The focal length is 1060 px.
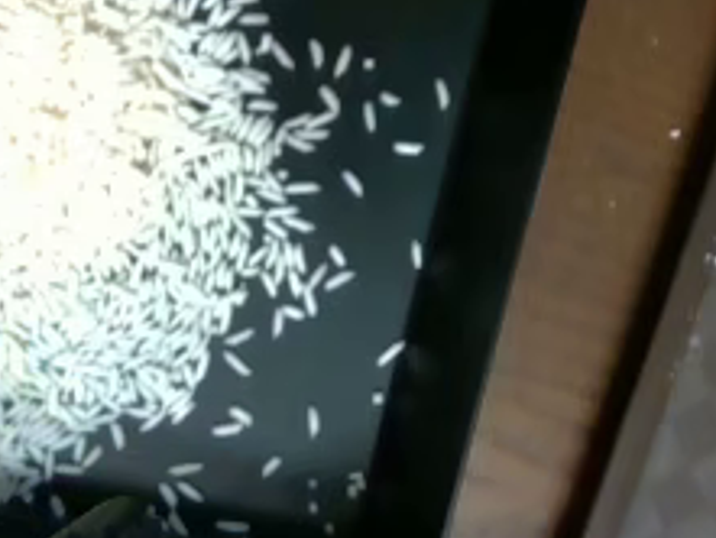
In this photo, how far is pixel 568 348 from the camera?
245 mm

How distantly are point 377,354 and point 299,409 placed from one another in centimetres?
2.1

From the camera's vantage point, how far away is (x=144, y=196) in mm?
227

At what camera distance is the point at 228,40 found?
22.2 cm

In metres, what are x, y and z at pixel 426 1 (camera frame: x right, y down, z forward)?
(0.015, -0.058, 0.224)

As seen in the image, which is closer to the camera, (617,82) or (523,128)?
(523,128)

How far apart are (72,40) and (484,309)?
0.327 ft

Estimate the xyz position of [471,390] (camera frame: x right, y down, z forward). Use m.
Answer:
(0.024, 0.024, 0.216)

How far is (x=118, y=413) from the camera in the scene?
0.773ft

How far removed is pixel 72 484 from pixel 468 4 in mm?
133

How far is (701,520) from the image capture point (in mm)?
254

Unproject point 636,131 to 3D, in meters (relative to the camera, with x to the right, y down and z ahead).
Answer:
(0.065, -0.032, 0.237)

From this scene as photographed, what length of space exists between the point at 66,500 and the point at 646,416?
0.130 m

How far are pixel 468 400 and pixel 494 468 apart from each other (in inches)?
1.56

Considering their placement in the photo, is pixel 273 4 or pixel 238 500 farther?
pixel 238 500

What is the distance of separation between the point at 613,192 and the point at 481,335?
51mm

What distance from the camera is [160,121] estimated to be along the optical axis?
0.224 metres

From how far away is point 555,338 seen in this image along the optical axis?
0.245 meters

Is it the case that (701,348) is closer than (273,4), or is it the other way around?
(273,4)

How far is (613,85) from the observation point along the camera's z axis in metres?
0.234

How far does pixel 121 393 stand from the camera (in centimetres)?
23.5
